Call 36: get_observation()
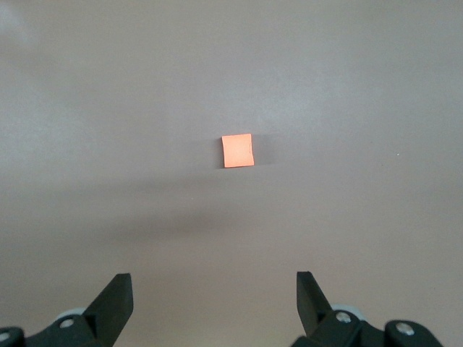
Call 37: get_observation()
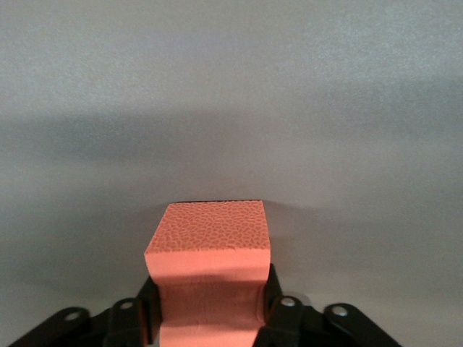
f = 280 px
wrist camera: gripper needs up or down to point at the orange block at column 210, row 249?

up

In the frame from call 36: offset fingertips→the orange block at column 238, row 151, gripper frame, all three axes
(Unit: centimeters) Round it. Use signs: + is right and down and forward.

(+2, -6, +42)

